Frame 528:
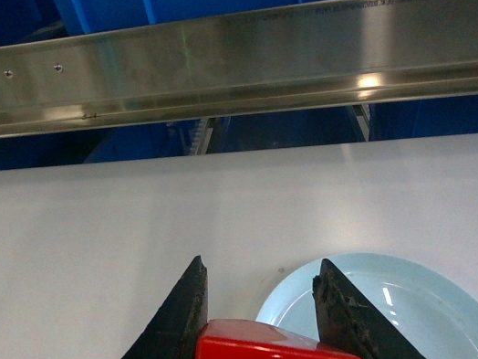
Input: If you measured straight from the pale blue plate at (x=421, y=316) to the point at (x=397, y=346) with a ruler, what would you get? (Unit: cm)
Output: 25.6 cm
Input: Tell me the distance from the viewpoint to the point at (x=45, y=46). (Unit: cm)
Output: 35.1 cm
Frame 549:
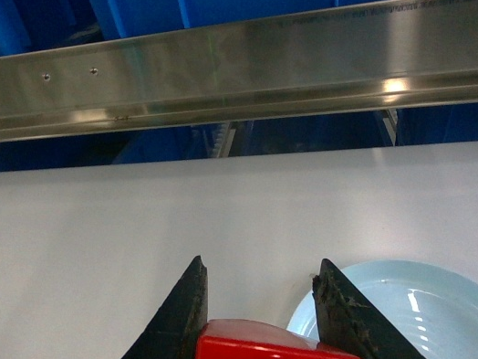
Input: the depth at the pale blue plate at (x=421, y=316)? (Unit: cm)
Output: 28.9 cm
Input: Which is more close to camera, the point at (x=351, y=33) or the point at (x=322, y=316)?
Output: The point at (x=322, y=316)
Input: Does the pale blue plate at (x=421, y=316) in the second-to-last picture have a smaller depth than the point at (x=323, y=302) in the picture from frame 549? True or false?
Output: False
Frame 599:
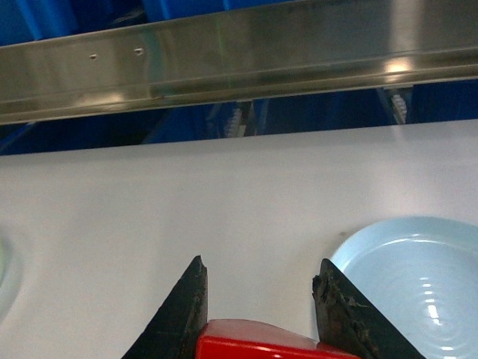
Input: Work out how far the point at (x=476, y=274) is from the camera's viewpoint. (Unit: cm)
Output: 31.1 cm
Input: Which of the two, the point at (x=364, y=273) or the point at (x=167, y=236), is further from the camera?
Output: The point at (x=167, y=236)
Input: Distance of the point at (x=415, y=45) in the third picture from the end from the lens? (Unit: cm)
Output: 32.9 cm
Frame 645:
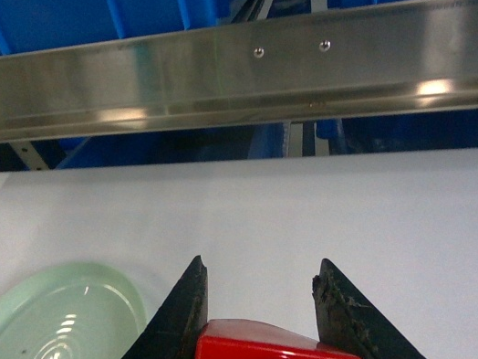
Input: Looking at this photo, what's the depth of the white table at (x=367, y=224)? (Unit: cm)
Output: 35.9 cm
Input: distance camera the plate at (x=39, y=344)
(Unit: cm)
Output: 31.2 cm
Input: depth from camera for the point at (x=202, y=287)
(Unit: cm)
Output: 8.4 cm
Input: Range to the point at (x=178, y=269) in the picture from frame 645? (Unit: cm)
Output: 35.4 cm
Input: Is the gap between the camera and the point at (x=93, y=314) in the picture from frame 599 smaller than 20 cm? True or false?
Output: False
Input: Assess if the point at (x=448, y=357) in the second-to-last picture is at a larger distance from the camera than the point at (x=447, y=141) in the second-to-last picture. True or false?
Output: False
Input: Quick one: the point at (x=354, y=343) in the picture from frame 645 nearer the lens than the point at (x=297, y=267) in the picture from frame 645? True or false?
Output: True
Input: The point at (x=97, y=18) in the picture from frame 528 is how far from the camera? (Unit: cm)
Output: 33.9 cm
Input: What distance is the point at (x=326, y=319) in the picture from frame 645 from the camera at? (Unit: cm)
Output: 8.6 cm
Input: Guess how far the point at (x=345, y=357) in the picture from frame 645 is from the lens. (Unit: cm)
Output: 6.9 cm
